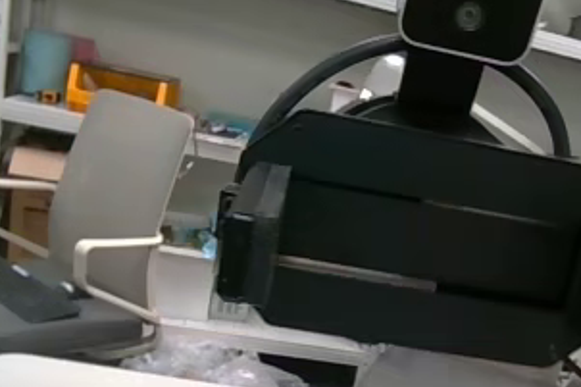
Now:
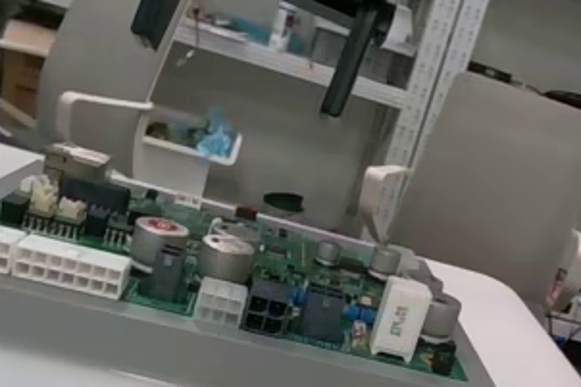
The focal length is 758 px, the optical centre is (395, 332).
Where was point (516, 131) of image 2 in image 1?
hidden
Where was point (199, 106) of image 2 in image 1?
[200, 205]
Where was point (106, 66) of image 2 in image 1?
[115, 203]
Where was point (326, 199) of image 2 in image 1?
hidden
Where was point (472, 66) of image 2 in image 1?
hidden
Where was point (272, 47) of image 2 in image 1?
hidden
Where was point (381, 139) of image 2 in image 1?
hidden
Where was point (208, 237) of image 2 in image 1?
out of view
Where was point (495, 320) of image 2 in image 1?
out of view
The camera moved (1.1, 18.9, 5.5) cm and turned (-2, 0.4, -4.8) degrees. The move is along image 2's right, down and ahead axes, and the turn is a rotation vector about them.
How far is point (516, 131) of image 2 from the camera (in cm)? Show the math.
Match in image 1: hidden, so can't triangulate
Depth: about 189.4 cm
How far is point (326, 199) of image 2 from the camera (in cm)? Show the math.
Match in image 1: hidden, so can't triangulate
Depth: about 285.9 cm
